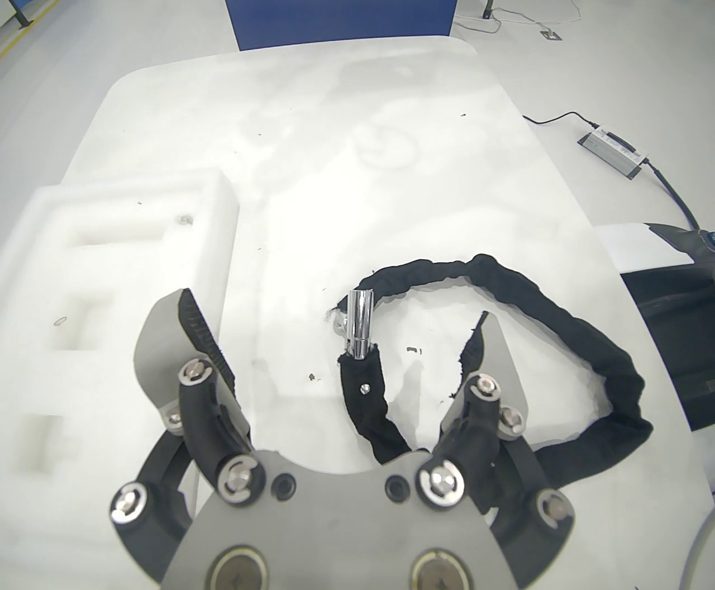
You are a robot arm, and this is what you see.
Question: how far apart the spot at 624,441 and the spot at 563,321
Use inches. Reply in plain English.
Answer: I'd say 3.4 inches.

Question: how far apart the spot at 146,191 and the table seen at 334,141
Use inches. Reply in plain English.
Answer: I'd say 8.4 inches.

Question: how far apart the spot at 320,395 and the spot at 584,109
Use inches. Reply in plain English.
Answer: I'd say 79.8 inches.

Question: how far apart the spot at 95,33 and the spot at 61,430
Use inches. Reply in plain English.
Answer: I'd say 127.9 inches.

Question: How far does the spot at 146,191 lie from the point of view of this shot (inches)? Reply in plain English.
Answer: I'd say 9.8 inches.

